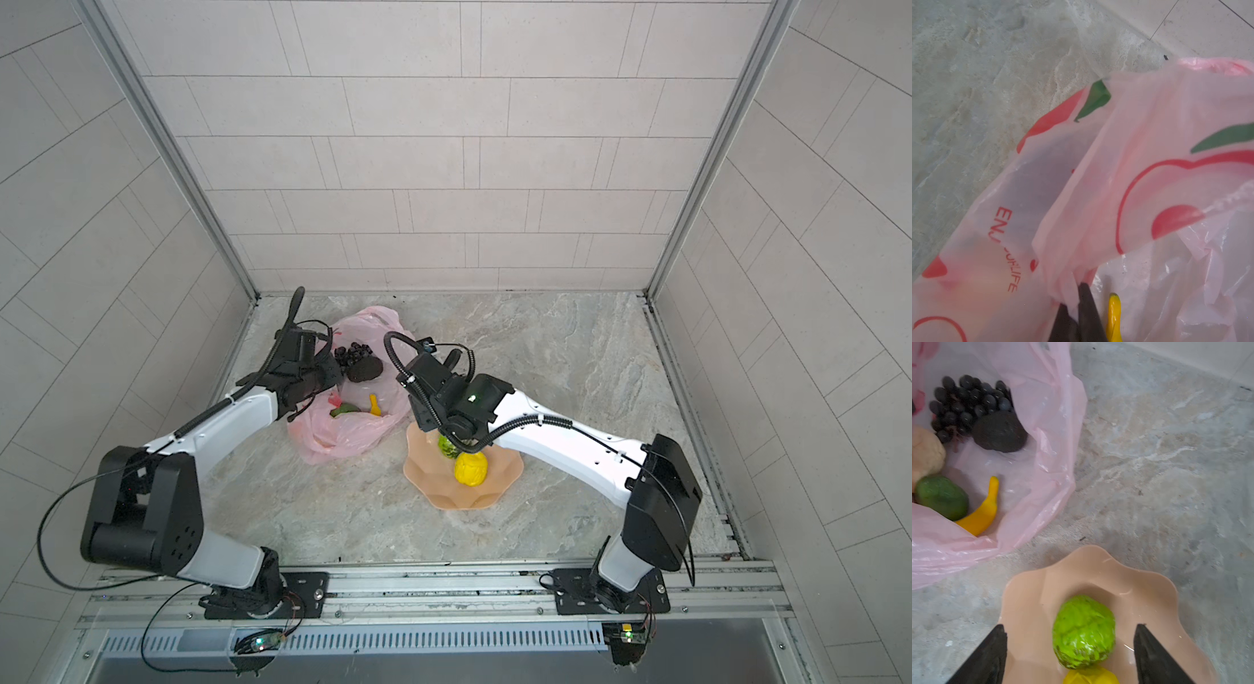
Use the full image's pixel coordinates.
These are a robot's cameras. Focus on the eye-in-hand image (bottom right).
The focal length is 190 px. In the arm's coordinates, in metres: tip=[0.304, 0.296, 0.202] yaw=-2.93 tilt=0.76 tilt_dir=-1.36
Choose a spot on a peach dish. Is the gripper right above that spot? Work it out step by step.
Peach dish: pixel (1030, 585)
Going straight down, the gripper lands at: (1066, 608)
Offset right in the picture ~ -0.043 m
Offset up in the picture ~ 0.024 m
Picture right, in the arm's axes = (cos(yaw), sin(yaw)) = (cos(-2.93), sin(-2.93)) = (-0.978, -0.210)
Picture up, in the arm's axes = (-sin(yaw), cos(yaw)) = (0.210, -0.978)
Move = offset right * picture right + offset up * picture up = -0.043 * (-0.978, -0.210) + 0.024 * (0.210, -0.978) = (0.047, -0.014) m
Goal = tip + move = (0.304, 0.296) + (0.047, -0.014) = (0.351, 0.282) m
Distance to move = sqrt(0.047**2 + (-0.014)**2) = 0.049 m
Lined up (within 0.02 m)? 0.049 >= 0.02, so no
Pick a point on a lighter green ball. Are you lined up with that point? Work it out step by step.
Lighter green ball: pixel (1083, 632)
Going straight down, the gripper lands at: (1066, 608)
Offset right in the picture ~ 0.018 m
Offset up in the picture ~ -0.021 m
Picture right, in the arm's axes = (cos(yaw), sin(yaw)) = (cos(-2.93), sin(-2.93)) = (-0.978, -0.210)
Picture up, in the arm's axes = (-sin(yaw), cos(yaw)) = (0.210, -0.978)
Move = offset right * picture right + offset up * picture up = 0.018 * (-0.978, -0.210) + (-0.021) * (0.210, -0.978) = (-0.022, 0.017) m
Goal = tip + move = (0.304, 0.296) + (-0.022, 0.017) = (0.282, 0.313) m
Distance to move = sqrt((-0.022)**2 + 0.017**2) = 0.028 m
Lined up (within 0.02 m)? 0.028 >= 0.02, so no
